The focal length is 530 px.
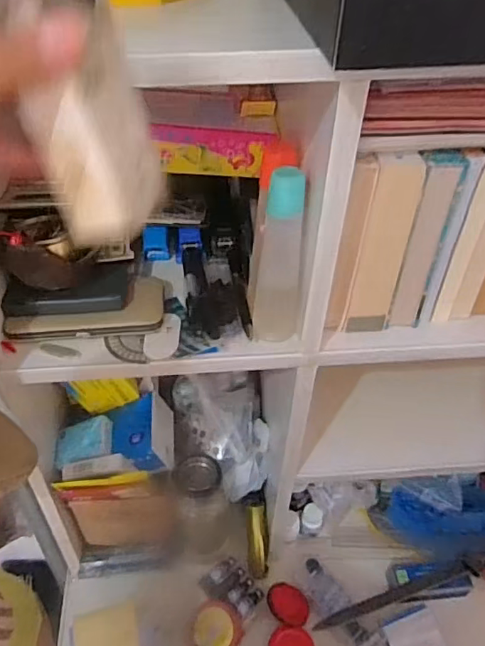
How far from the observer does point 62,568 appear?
75.8 cm

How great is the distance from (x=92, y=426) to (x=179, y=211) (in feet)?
0.96

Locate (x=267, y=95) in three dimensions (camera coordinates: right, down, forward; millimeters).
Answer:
(26, -243, 575)

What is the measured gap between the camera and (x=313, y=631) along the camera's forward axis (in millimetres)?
732

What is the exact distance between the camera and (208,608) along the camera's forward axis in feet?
2.42

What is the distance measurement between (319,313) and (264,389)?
13.31 inches

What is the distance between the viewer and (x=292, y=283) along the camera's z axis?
48.7 cm

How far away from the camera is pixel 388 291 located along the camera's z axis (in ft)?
1.65

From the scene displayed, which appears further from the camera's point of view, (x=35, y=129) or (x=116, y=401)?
(x=116, y=401)

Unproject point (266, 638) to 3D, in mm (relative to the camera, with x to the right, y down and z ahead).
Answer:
(32, 437, 729)

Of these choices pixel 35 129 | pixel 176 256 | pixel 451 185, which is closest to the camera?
pixel 35 129

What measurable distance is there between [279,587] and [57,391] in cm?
42.4

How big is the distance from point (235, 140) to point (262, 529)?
1.791ft

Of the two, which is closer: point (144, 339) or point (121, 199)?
point (121, 199)

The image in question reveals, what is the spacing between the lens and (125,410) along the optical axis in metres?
0.70

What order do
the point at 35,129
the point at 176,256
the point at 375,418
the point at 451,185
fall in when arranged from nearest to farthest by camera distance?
the point at 35,129
the point at 451,185
the point at 176,256
the point at 375,418

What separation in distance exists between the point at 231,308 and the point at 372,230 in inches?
6.15

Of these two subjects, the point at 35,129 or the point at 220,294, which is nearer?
the point at 35,129

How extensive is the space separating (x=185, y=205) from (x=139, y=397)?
0.27m

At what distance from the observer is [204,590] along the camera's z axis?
753mm

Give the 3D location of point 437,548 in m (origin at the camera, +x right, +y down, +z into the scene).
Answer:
(0.291, 0.340, 0.809)

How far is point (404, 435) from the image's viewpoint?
78.9 cm

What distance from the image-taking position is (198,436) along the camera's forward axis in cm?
73.4
